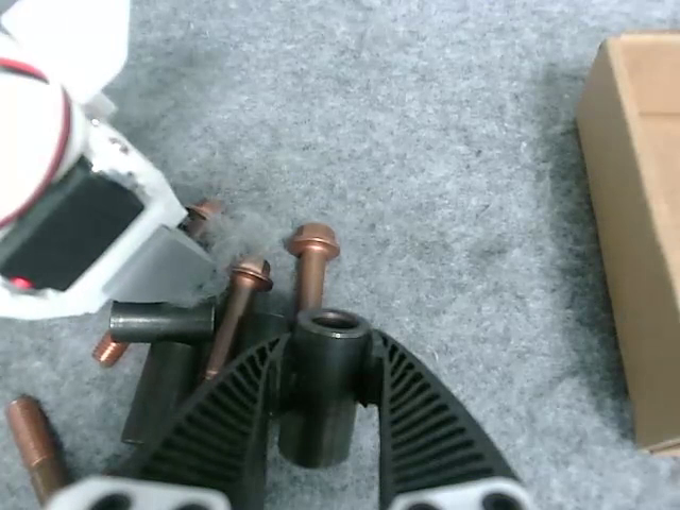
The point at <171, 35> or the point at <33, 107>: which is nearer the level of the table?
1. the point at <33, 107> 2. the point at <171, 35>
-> 2. the point at <171, 35>
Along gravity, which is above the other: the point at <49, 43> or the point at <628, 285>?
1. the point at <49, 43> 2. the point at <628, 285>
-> 1. the point at <49, 43>
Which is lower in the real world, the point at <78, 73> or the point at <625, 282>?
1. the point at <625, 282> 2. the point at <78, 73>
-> 1. the point at <625, 282>
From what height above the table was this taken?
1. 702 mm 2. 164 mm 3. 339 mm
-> 2. 164 mm
